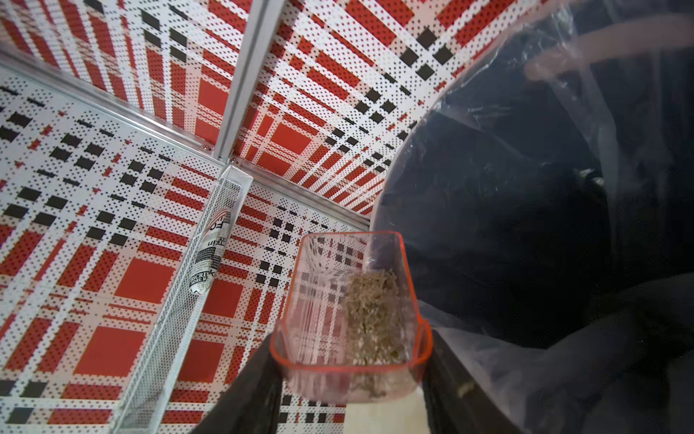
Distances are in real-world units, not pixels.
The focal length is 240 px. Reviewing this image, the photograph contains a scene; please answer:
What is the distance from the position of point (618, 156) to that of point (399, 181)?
16.4cm

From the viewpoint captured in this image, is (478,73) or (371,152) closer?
(478,73)

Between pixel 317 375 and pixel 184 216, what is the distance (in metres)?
0.58

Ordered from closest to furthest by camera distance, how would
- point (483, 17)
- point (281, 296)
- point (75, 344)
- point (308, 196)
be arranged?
point (483, 17)
point (75, 344)
point (281, 296)
point (308, 196)

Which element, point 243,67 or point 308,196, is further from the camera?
point 308,196

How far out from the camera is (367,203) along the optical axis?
722 mm

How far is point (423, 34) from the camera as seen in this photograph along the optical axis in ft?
1.04

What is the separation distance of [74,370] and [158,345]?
0.389ft

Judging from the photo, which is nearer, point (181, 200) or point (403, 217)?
point (403, 217)

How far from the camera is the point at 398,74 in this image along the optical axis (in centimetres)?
37.1

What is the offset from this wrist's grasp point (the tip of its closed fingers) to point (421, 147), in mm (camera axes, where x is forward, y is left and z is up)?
(136, -68, 110)

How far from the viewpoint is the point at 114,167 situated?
1.620ft

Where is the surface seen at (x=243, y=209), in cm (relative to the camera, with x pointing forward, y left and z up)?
(60.8, 26.6, 1.0)

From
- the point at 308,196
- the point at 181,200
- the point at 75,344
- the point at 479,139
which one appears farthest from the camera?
the point at 308,196

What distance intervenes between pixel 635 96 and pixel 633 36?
1.48 inches

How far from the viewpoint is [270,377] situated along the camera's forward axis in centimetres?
7.9

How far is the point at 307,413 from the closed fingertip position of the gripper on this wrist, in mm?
637

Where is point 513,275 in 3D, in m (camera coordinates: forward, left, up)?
(0.252, -0.170, -0.060)

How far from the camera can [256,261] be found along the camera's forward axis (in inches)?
23.47

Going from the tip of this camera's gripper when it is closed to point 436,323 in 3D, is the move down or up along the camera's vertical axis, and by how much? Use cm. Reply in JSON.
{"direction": "down", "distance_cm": 2.3}

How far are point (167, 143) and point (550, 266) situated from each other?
725 mm

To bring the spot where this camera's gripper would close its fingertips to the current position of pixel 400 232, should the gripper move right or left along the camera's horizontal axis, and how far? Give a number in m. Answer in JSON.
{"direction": "right", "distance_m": 0.048}

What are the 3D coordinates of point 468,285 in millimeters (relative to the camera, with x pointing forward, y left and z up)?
(242, -119, -67)

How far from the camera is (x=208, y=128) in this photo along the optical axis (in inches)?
21.37

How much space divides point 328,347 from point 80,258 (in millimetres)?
576

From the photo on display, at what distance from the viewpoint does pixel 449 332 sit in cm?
16.0

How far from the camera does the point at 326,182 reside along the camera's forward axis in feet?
2.14
